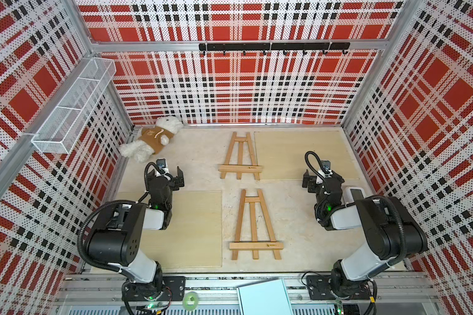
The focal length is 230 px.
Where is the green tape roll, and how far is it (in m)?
(193, 294), 0.741 m
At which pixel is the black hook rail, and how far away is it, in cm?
(284, 46), 90.1 cm
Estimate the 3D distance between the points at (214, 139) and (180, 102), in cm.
26.5
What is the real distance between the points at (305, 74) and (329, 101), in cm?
22.6
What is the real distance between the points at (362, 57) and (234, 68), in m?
0.548
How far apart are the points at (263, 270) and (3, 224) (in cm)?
76.1
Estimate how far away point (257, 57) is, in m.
0.984
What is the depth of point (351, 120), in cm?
120.5
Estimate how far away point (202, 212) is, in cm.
92.6
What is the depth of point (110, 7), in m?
0.819
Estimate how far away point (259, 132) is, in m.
1.212
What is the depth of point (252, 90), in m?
1.134
